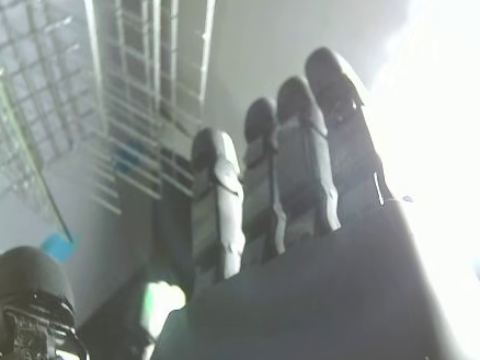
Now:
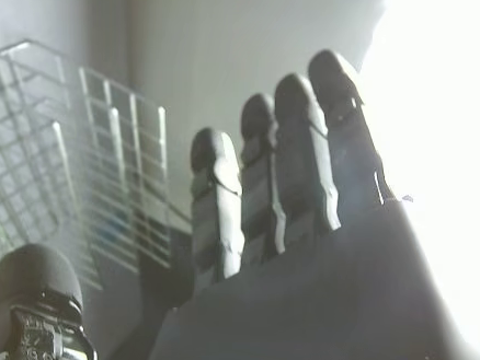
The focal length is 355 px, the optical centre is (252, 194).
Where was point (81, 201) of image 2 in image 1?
[101, 116]
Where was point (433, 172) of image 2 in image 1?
out of view
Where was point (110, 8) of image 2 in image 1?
out of view
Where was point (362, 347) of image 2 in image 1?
on the gripper
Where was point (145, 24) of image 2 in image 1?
out of view
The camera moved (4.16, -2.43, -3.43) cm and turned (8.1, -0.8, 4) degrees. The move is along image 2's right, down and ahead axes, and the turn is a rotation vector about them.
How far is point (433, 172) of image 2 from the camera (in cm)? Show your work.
In image 1: out of view, so can't triangulate
Estimated depth ≈ 43.7 cm
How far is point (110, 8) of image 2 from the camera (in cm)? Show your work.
In image 1: out of view, so can't triangulate
Estimated depth ≈ 35.4 cm
